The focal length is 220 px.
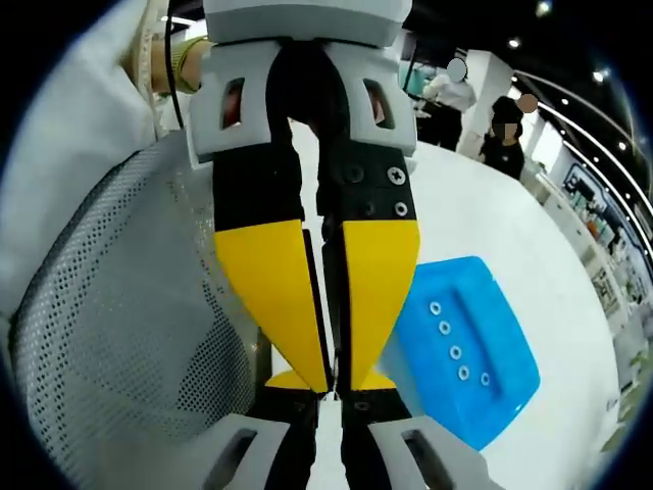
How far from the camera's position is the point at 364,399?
0.075m

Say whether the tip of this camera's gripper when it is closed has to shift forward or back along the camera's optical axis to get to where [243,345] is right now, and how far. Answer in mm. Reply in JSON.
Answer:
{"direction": "forward", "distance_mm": 44}

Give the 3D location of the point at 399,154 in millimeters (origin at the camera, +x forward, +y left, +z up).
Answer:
(61, -22, 34)

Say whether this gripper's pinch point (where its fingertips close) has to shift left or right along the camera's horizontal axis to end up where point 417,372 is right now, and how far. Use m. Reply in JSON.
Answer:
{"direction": "right", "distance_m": 0.076}

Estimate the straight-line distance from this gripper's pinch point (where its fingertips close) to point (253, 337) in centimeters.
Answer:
8.8

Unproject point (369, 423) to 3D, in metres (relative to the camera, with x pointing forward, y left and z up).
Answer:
(0.059, -0.014, -0.057)

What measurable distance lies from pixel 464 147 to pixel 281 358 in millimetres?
3923

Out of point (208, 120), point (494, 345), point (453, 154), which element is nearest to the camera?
point (208, 120)

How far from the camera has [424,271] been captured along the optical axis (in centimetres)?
18.3

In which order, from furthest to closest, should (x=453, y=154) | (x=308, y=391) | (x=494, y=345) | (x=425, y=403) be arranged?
1. (x=453, y=154)
2. (x=494, y=345)
3. (x=425, y=403)
4. (x=308, y=391)

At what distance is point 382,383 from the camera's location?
0.086 m

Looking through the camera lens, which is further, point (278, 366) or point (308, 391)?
point (278, 366)

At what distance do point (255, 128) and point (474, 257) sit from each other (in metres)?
0.238

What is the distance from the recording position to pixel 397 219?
6.1cm

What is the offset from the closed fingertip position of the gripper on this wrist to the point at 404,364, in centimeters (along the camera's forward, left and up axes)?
(5.0, -6.6, -3.4)

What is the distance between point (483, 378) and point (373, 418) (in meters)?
0.191

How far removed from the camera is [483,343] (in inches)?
7.25

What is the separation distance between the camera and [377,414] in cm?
6.4

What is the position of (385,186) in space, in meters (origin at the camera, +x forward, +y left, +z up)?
(0.061, -0.017, 0.023)

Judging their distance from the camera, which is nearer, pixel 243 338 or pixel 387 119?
pixel 387 119

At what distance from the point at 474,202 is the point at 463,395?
1.436ft

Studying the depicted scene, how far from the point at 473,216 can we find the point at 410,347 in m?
0.339

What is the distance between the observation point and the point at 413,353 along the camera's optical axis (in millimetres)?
178

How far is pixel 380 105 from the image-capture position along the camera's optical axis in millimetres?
60

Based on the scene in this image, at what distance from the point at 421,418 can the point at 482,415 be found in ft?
0.583

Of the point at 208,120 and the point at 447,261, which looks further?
the point at 447,261

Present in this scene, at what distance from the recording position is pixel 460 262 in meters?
0.197
